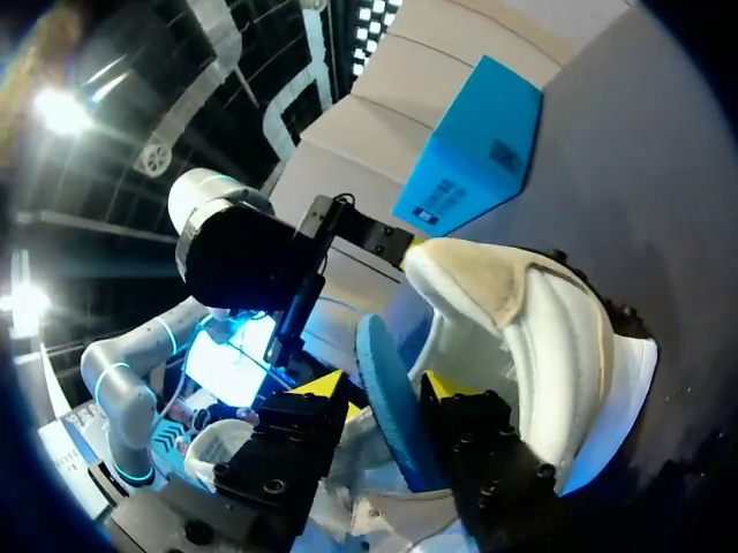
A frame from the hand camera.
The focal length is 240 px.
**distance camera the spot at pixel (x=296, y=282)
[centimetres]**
16.2 cm

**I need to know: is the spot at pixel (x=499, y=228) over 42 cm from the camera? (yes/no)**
no

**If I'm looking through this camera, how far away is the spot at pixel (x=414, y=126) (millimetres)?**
1866 mm

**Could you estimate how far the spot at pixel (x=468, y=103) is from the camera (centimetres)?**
26.5 cm

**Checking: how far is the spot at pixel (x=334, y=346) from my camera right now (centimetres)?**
194.6 cm

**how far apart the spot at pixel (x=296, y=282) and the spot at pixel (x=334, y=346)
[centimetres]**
189.4 cm

